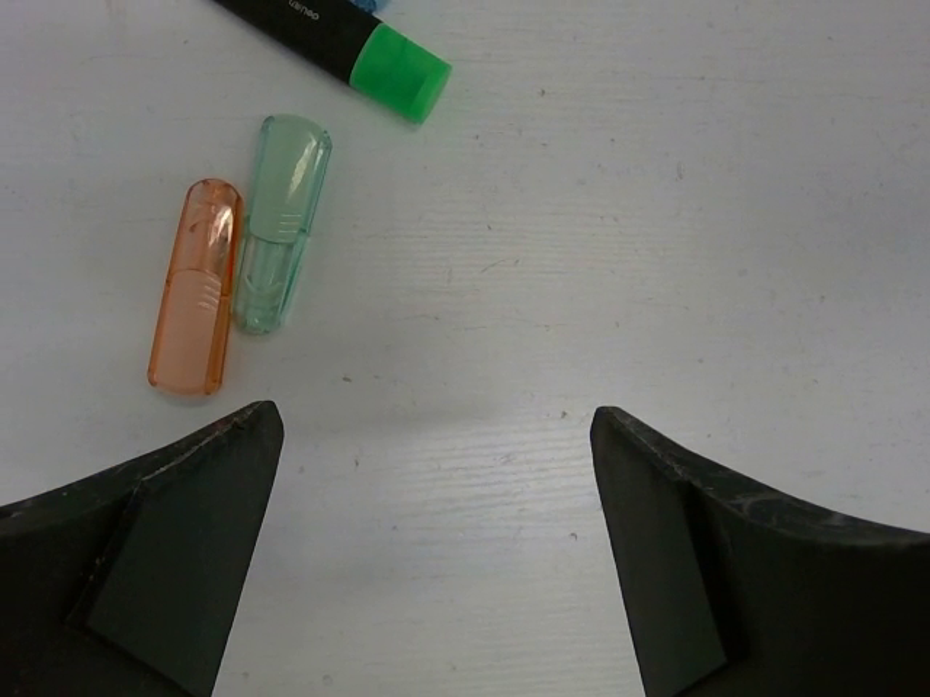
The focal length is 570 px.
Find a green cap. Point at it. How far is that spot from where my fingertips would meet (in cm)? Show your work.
Where the fingertips would meet: pixel (433, 418), depth ≈ 14.9 cm
Green cap: pixel (381, 61), depth ≈ 21.6 cm
Forward = object depth - fingertip depth = 21.6 - 14.9 = 6.7 cm
Right of the fingertips ≈ -2.2 cm
Down from the fingertips ≈ -12.8 cm
Distance = √(forward² + right² + down²) = √(6.7² + (-2.2)² + (-12.8)²) = 14.6 cm
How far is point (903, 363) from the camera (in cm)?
26.7
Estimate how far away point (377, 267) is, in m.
0.24
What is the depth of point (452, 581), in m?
0.25
